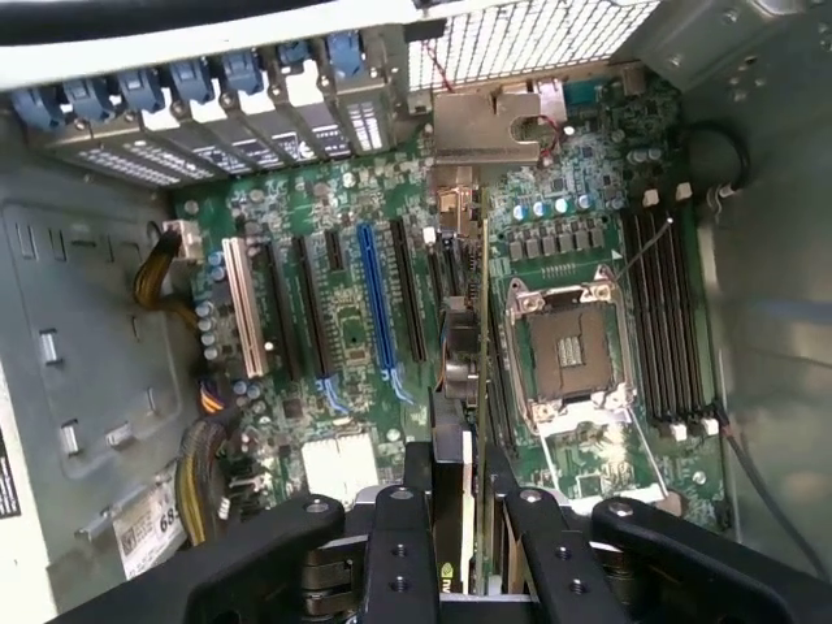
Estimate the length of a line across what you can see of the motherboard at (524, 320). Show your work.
Actual size ≈ 31.9 cm
Endpoints: (206, 362), (703, 297)
Size in the image = √((703 − 206)² + (362 − 297)²) = 501 px
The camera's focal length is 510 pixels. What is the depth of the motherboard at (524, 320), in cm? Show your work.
Distance from the camera = focal length × actual size ÷ size in the image = 510 × 31.9 ÷ 501 = 32.5 cm
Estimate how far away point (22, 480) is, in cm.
18.4
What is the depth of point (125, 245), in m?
0.27
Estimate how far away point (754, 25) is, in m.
0.20
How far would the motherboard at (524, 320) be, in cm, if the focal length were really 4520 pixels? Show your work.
Distance from the camera = focal length × actual size ÷ size in the image = 4520 × 31.9 ÷ 501 = 287.8 cm
